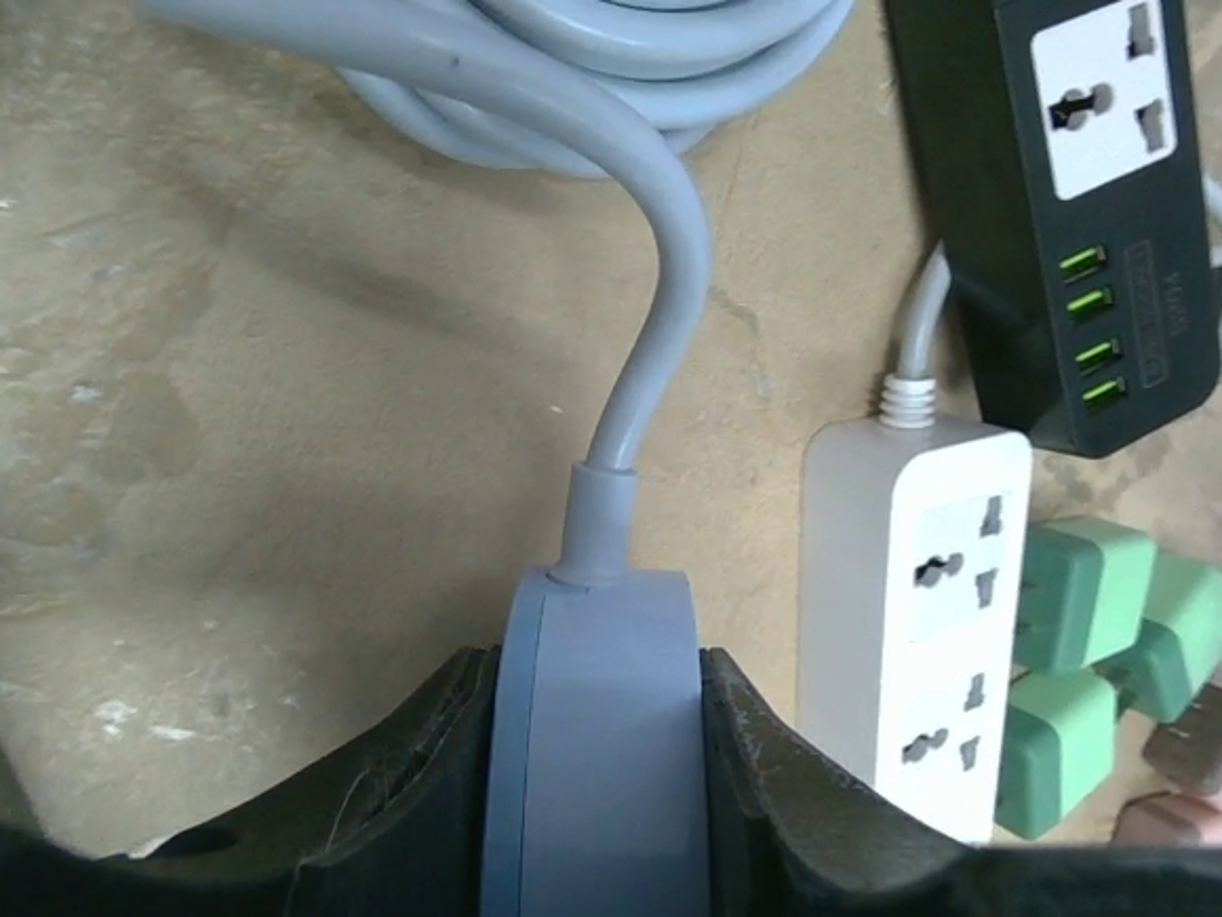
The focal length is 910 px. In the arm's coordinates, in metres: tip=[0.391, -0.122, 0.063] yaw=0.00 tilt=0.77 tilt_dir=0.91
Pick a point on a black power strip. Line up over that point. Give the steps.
Black power strip: at (1046, 83)
Where the gripper would land: (488, 584)
Error right in the picture ≈ 0.106 m
Error up in the picture ≈ 0.102 m
Picture right, in the arm's axes = (cos(yaw), sin(yaw)) = (cos(0.00), sin(0.00)) = (1.000, 0.000)
Picture up, in the arm's axes = (-sin(yaw), cos(yaw)) = (0.000, 1.000)
Move = error right × picture right + error up × picture up = 0.106 × (1.000, 0.000) + 0.102 × (0.000, 1.000) = (0.106, 0.102) m
Target = tip + move = (0.391, -0.122) + (0.106, 0.102) = (0.497, -0.020) m
Length of the move = √(0.106² + 0.102²) = 0.147 m
Lined up before the move (within 0.02 m)? 0.147 ≥ 0.02, so no
